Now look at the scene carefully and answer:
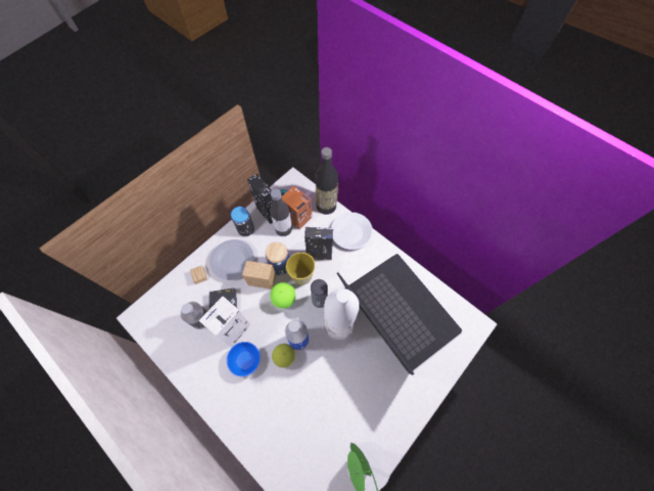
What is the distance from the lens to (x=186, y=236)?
162.1 centimetres

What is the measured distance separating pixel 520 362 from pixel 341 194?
1.135 meters

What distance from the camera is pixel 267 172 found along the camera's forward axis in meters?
2.119

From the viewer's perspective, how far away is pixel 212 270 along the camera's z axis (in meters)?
1.189

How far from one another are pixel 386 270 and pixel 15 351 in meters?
1.768

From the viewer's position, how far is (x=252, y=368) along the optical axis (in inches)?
41.86

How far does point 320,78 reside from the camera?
1.174m

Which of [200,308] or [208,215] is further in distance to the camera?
[208,215]

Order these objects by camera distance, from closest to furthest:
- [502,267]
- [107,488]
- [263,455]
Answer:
[263,455] → [502,267] → [107,488]

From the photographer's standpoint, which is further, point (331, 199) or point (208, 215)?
point (208, 215)

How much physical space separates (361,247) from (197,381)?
0.656 meters

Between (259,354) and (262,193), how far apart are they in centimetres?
48.8

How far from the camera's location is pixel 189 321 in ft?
3.419

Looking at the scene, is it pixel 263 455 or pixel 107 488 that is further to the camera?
pixel 107 488

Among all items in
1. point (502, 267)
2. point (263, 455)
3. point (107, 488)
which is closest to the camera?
point (263, 455)

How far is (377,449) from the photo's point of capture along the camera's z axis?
905 mm

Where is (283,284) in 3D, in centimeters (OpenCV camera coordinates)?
(-13.5, 12.2, 111.8)

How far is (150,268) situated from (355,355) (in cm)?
100.4

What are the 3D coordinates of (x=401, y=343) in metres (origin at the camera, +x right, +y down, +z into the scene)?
(0.226, 0.298, 1.098)

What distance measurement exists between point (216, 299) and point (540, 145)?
97.5cm

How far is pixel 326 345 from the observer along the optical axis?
1107mm

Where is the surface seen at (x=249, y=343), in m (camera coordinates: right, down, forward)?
(-0.231, 0.292, 1.075)

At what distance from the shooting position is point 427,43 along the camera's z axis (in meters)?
0.820
